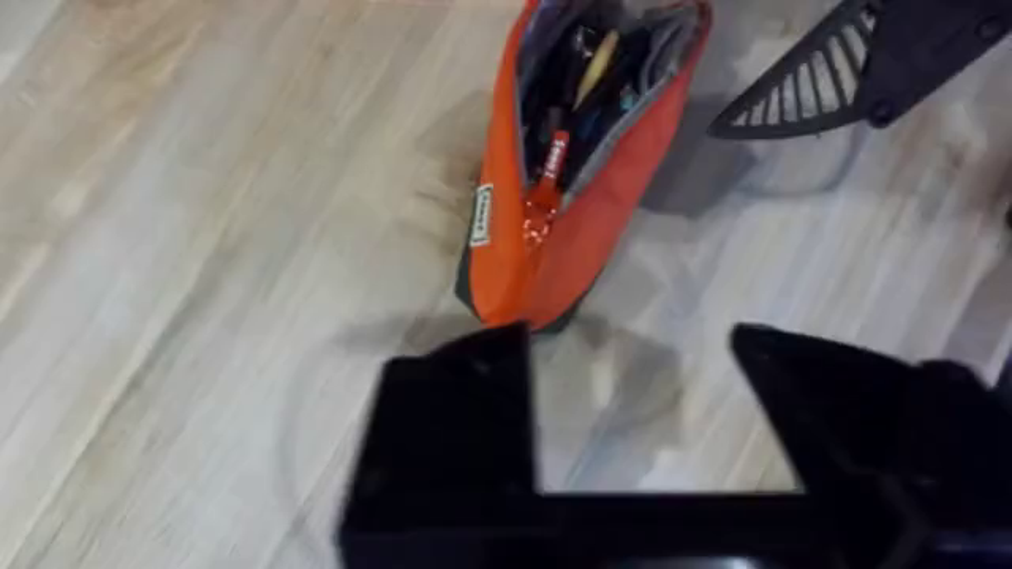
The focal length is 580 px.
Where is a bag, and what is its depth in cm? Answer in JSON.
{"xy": [573, 174], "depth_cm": 31.4}
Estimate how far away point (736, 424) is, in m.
0.381
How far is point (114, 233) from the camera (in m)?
0.379
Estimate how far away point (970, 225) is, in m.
0.402
